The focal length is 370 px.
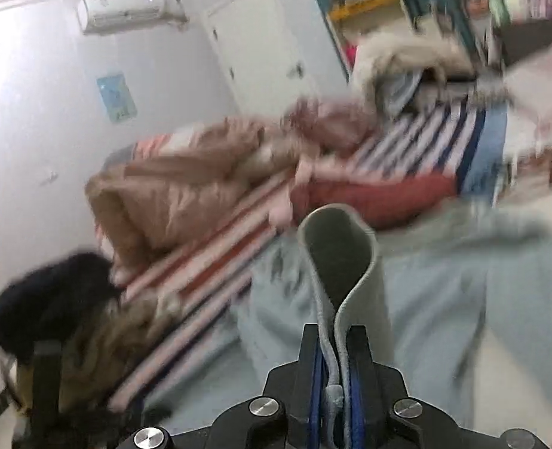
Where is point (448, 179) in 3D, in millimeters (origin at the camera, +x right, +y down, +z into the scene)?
(256, -70, 504)

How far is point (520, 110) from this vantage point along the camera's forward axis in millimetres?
852

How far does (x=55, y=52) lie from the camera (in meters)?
2.27

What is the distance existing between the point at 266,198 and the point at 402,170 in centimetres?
42.0

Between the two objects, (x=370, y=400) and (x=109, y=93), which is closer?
(x=370, y=400)

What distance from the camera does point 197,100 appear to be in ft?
11.14

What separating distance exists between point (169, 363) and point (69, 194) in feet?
7.61

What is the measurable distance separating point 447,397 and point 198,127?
1347 millimetres

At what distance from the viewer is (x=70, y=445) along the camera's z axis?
0.24 m

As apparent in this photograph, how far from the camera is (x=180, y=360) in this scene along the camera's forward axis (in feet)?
1.52

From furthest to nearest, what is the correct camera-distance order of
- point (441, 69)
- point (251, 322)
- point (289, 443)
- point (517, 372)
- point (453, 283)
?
point (441, 69), point (251, 322), point (453, 283), point (517, 372), point (289, 443)

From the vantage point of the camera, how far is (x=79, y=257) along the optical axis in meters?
0.51

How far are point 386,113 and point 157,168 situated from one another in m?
1.32

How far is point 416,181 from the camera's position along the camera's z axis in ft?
1.74

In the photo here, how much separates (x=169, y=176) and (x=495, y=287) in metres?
0.90

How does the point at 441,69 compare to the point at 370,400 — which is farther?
the point at 441,69

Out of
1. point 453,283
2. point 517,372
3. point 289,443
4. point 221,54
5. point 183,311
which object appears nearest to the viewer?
point 289,443

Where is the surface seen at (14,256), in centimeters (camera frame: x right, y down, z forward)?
(-170.3, 17.3, 192.3)

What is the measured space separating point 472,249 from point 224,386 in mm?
318

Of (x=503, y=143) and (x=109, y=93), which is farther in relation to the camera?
(x=109, y=93)

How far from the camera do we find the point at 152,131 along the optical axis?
2964 mm

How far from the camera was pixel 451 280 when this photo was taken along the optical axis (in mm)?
350

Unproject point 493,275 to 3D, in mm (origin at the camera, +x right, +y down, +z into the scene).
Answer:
(204, 48, 302)
